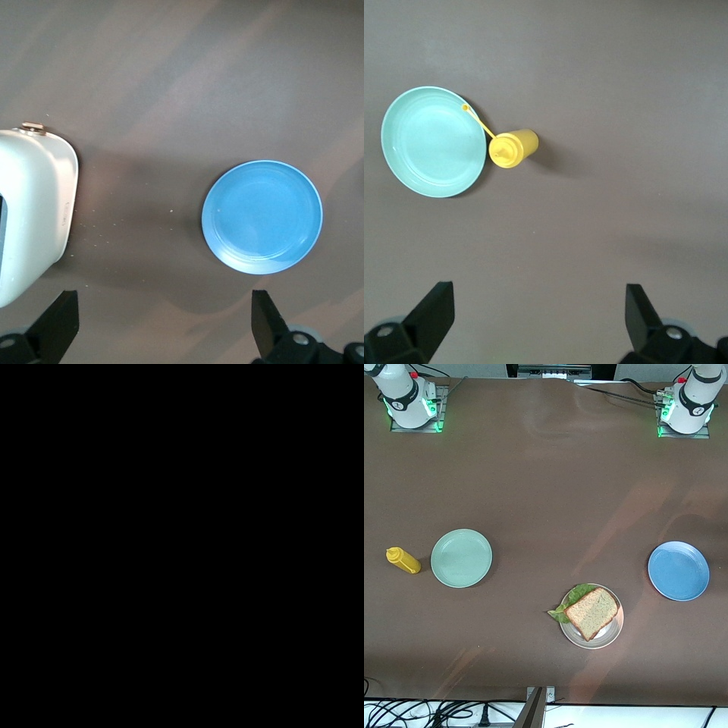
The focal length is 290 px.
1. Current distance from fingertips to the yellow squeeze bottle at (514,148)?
10 inches.
